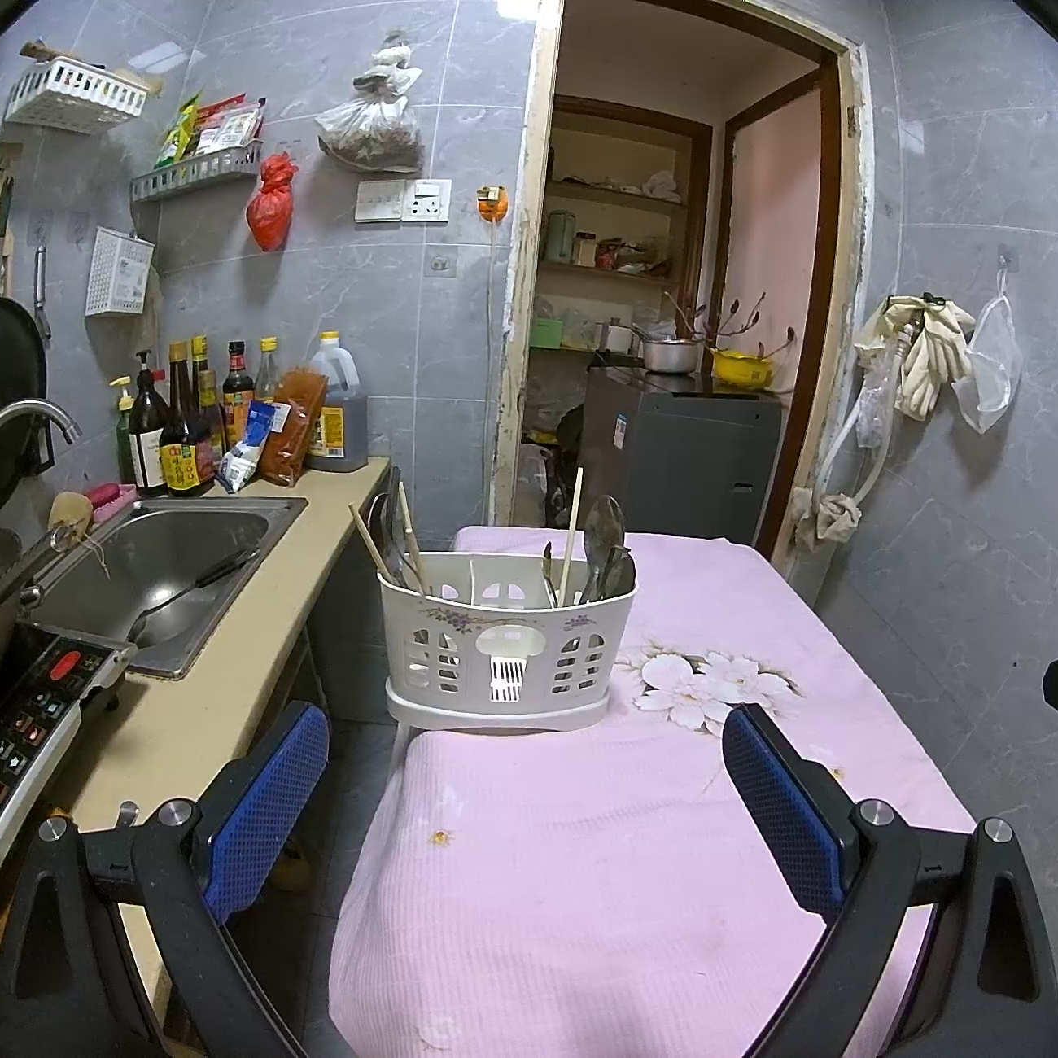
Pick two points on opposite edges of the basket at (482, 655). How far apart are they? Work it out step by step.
Actual size ~ 17.5 cm
Edges: (385, 640), (619, 641)
Size in the image = sqrt((619 - 385)**2 + (641 - 640)**2) = 234 px
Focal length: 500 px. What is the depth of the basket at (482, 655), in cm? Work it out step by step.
Depth = focal length * actual size / size in the image = 500 * 17.5 / 234 = 37.4 cm
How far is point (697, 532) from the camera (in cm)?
152.0
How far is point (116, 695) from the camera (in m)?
0.335
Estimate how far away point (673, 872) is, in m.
0.281
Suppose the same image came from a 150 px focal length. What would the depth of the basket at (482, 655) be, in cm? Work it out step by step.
Depth = focal length * actual size / size in the image = 150 * 17.5 / 234 = 11.2 cm
